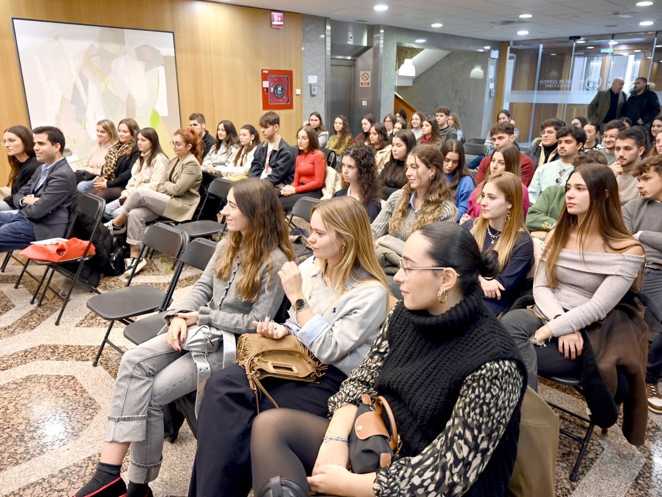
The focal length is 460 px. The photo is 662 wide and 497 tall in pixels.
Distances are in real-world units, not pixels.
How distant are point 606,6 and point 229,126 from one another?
7146 mm

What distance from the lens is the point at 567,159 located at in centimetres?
424

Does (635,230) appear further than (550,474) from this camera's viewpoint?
Yes

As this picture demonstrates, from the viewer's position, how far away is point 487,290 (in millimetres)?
2540

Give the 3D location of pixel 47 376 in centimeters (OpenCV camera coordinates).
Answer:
(-187, 84, 299)

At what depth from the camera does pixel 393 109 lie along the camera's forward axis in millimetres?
11836

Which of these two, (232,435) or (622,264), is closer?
(232,435)

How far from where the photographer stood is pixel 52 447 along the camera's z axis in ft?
7.73

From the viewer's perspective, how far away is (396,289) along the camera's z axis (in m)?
2.67

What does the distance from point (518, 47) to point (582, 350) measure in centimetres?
1435

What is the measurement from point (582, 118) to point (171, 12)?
6.82 metres

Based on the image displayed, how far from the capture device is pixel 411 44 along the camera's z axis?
11700 mm

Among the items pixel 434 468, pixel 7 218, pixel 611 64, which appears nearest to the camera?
pixel 434 468

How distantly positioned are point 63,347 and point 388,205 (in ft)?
8.69

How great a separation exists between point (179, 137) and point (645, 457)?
480 cm

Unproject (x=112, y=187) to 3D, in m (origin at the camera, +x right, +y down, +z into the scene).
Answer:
(-2.66, -0.75, 5.52)

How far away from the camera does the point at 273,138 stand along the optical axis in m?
5.77

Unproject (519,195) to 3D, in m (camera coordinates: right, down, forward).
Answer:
(1.03, -0.29, 2.50)

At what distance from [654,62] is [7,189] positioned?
14139mm

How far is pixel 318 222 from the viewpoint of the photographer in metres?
2.00

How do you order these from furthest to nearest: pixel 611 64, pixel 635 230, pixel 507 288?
pixel 611 64 > pixel 635 230 > pixel 507 288

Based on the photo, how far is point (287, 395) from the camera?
1.83 m

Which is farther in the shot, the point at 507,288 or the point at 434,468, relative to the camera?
the point at 507,288
